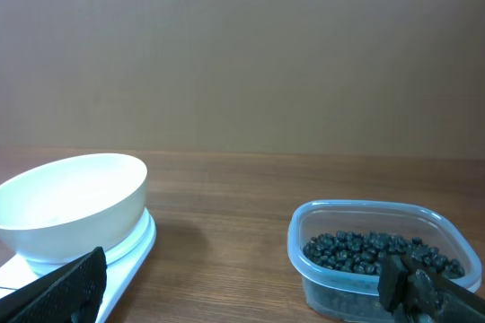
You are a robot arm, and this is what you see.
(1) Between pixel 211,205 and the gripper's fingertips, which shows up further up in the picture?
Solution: Pixel 211,205 is further up in the picture.
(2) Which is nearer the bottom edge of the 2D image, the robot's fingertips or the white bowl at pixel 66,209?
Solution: The robot's fingertips are closer to the bottom edge than the white bowl at pixel 66,209.
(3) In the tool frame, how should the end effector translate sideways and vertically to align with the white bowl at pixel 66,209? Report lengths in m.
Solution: The alignment correction needed for the white bowl at pixel 66,209 in gripper coordinates is 0.25 m to the left and 0.15 m down.
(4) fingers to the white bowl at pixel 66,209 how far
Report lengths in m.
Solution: Around 0.38 m to the white bowl at pixel 66,209.
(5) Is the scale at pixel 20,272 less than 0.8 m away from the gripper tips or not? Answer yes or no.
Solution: yes
